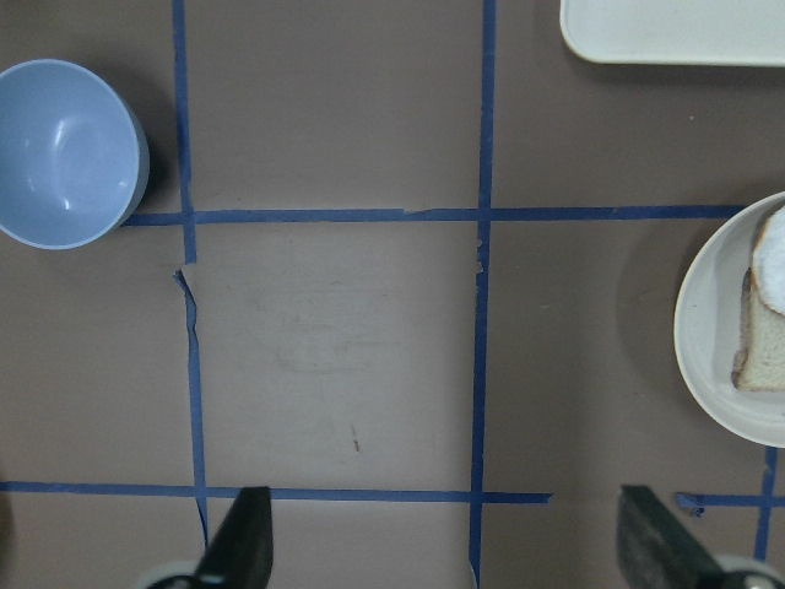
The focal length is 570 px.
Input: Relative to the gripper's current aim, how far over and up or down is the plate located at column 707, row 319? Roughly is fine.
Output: To aim the arm at the plate located at column 707, row 319, jog it 239 mm to the right and 4 mm up.
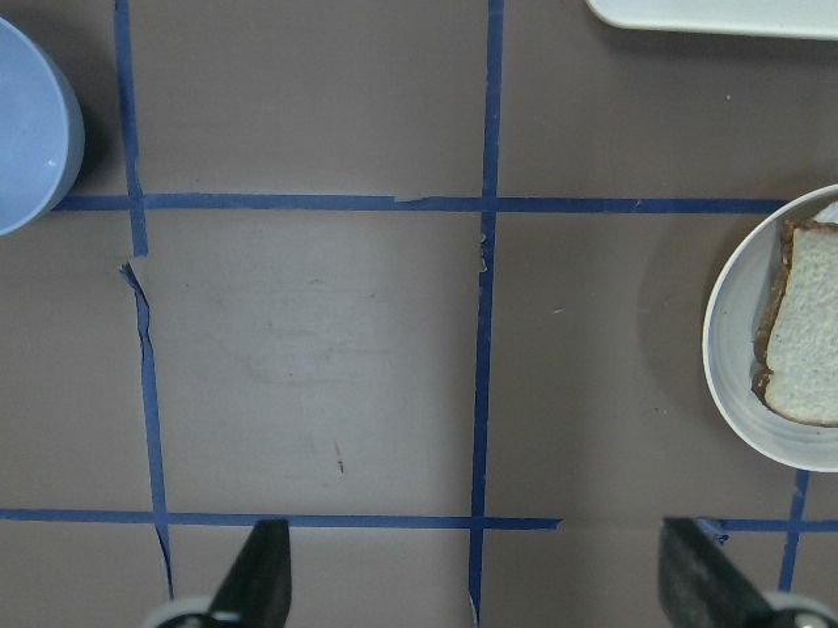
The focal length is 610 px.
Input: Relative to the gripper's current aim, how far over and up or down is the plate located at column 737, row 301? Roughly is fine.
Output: To aim the arm at the plate located at column 737, row 301, jog it 205 mm to the right and 38 mm up.
